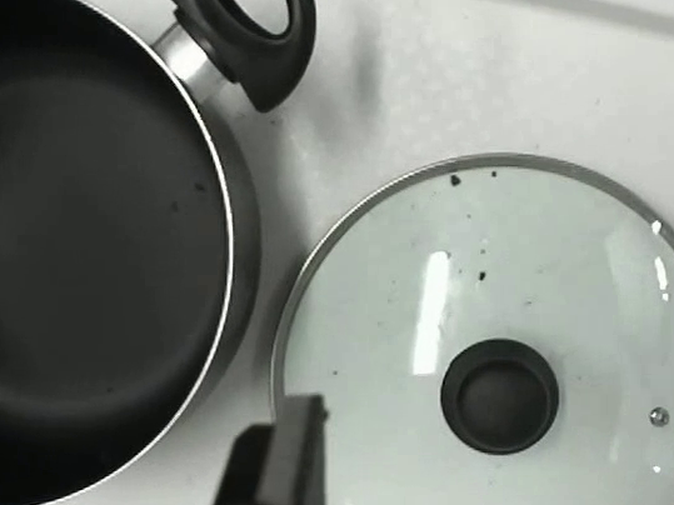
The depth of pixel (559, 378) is 48.8 centimetres.
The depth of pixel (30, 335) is 54.5 centimetres.
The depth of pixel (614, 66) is 47.7 centimetres.
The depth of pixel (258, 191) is 51.5 centimetres.
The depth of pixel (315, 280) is 51.0 centimetres.
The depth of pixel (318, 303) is 51.0 centimetres.
